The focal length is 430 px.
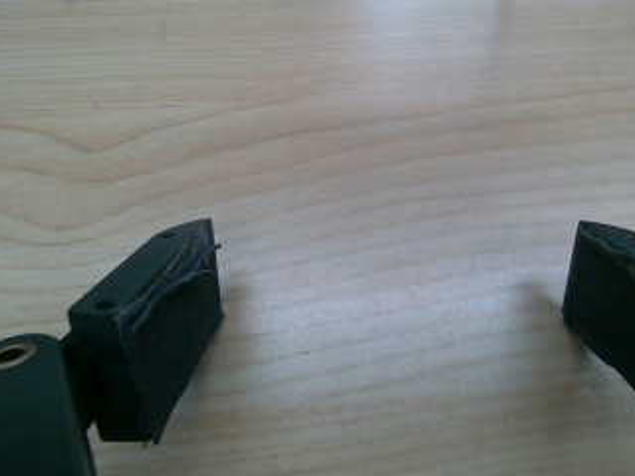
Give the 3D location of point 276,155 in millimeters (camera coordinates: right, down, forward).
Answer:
(-11, -23, 123)

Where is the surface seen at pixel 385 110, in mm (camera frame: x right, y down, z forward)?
(21, -38, 127)

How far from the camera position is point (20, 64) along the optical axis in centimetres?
14.6

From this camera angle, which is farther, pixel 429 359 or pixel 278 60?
pixel 278 60

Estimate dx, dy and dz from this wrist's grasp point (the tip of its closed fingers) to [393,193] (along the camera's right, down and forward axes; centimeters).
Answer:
(0.2, -1.4, 0.4)

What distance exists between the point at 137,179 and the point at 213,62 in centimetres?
4.7

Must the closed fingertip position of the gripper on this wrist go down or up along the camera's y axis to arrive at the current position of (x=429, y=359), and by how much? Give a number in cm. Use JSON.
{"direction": "down", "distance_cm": 2.5}

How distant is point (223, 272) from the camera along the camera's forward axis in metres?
0.11

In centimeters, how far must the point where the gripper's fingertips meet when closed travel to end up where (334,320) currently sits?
2.4

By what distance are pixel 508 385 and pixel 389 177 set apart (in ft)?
0.20

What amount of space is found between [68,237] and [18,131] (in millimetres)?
43

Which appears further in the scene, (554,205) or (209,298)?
(554,205)

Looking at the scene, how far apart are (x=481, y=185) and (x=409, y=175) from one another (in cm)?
1.9

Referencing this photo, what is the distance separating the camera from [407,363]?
0.311 ft

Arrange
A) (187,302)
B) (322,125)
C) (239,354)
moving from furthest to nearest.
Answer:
1. (322,125)
2. (239,354)
3. (187,302)

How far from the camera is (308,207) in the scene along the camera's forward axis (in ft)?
0.38

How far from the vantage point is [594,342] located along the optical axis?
0.270 feet

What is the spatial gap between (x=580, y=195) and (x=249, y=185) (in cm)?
8.9

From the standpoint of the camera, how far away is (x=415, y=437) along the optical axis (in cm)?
8.8

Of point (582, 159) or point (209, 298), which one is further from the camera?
point (582, 159)

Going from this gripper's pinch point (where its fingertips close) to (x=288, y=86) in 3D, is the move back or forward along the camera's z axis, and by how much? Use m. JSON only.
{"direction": "forward", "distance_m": 0.024}

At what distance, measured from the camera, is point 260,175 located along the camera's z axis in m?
0.12

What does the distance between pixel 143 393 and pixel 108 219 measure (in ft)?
0.21

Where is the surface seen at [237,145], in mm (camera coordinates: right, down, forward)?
(-23, -26, 125)

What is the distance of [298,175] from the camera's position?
0.391 feet

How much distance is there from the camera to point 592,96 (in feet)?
0.41

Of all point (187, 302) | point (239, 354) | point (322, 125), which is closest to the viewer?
point (187, 302)
